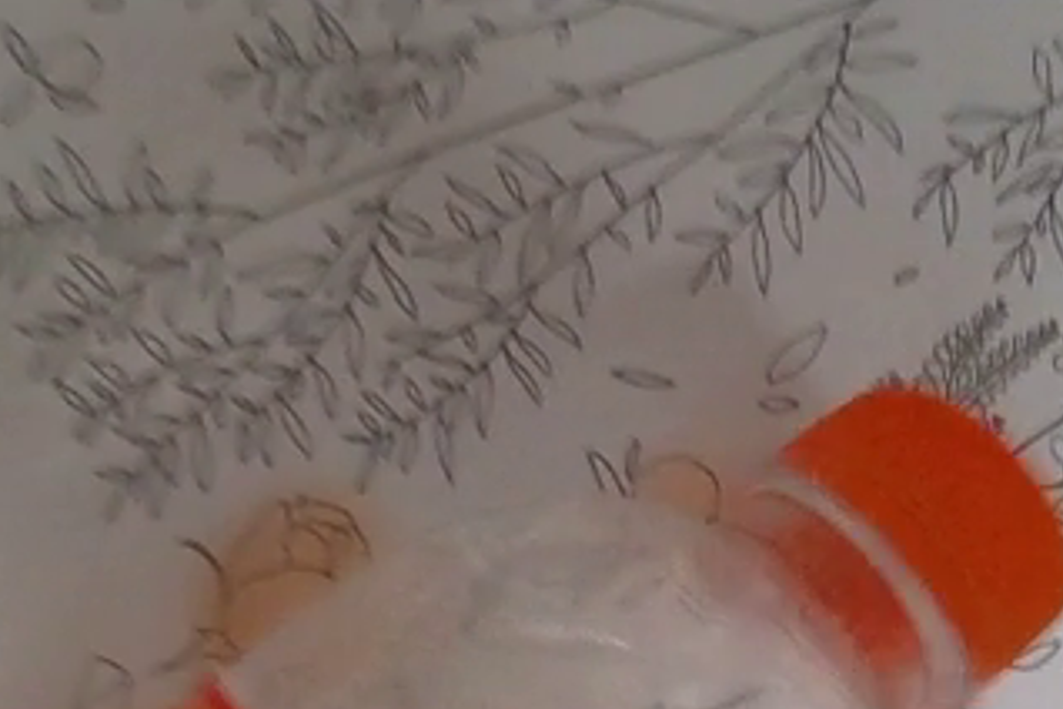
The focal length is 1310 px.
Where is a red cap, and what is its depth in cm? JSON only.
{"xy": [904, 456], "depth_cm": 12.2}
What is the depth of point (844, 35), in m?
0.156
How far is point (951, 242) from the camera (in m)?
0.154
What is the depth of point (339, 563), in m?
0.147
